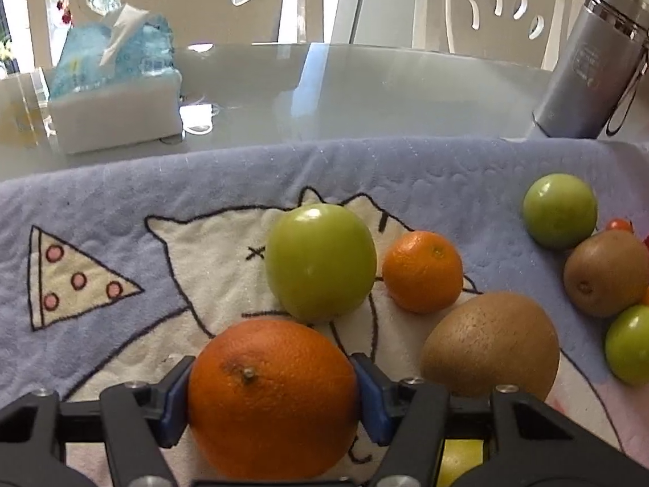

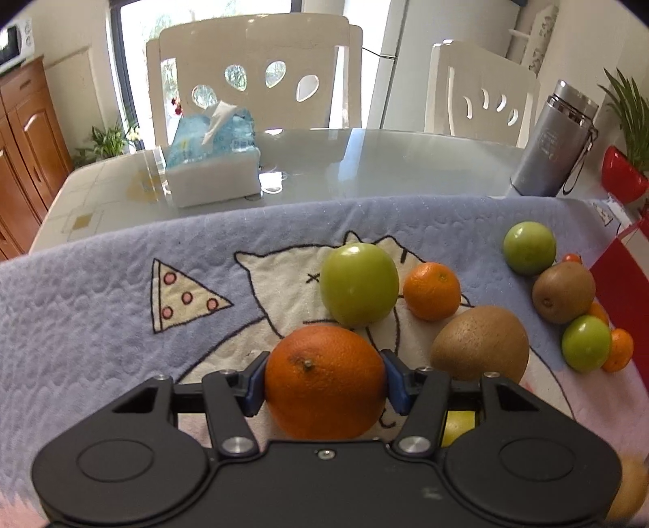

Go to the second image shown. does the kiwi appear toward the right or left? right
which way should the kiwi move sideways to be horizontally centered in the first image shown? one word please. left
